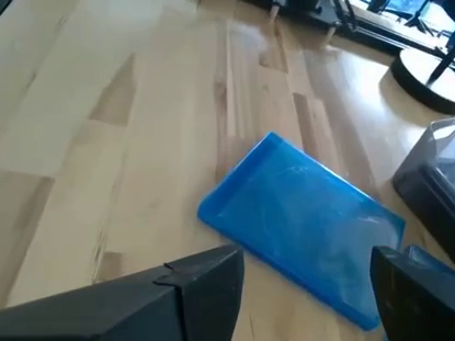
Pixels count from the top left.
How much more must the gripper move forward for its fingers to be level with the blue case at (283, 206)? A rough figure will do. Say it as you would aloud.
eight inches
